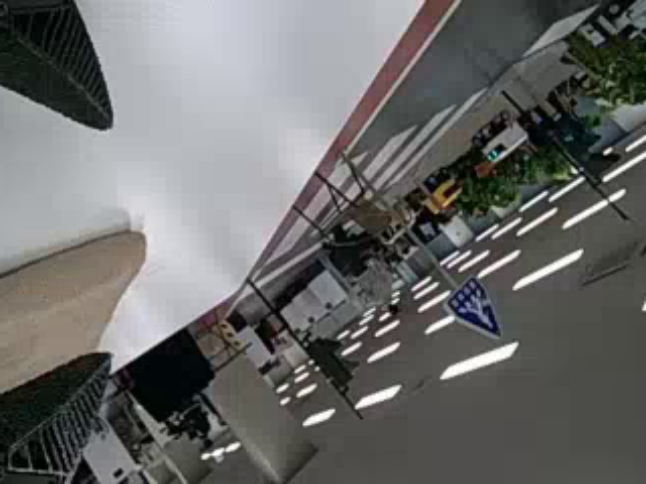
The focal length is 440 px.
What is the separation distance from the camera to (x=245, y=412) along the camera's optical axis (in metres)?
6.355

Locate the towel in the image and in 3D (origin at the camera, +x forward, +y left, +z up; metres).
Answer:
(51, 297), at (0.373, 0.245, -0.050)

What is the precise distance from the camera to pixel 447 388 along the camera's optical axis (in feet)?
18.054

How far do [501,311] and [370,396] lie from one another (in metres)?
2.424

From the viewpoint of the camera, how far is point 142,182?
1.236 ft

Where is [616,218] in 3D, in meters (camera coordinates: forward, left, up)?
(6.315, -4.020, 0.321)

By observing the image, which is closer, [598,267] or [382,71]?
[382,71]

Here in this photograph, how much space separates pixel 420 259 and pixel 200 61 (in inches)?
375.44

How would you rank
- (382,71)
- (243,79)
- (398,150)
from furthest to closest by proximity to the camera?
1. (398,150)
2. (382,71)
3. (243,79)

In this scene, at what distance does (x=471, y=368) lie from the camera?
17.952 feet

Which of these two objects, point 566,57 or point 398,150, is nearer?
point 398,150

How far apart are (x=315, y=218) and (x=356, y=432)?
317.4cm

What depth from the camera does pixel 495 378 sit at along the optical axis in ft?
16.037

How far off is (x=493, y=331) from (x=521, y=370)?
57.39 inches

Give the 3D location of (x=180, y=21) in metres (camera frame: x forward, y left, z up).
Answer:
(0.257, 0.086, 0.134)

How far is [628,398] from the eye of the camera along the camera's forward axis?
330.3 cm

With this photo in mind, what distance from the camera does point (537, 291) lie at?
6030mm

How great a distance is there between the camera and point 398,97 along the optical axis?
3.661 meters
